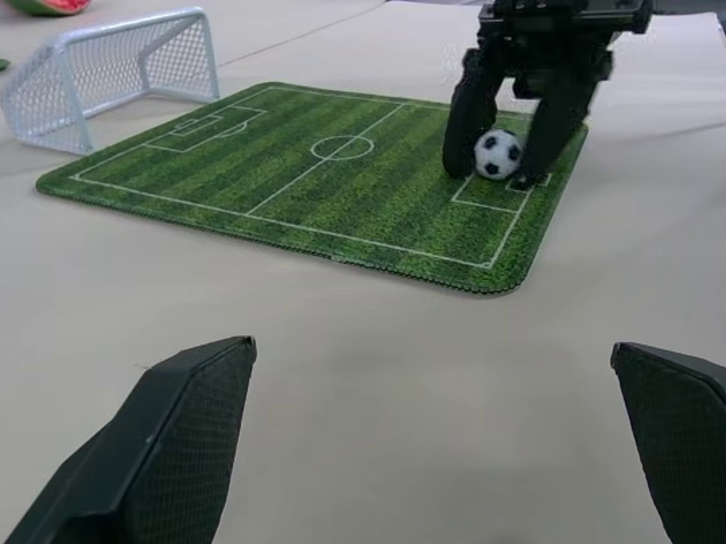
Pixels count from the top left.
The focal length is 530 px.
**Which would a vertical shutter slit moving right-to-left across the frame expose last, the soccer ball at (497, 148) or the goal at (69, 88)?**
The goal

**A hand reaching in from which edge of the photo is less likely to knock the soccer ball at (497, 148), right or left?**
Left

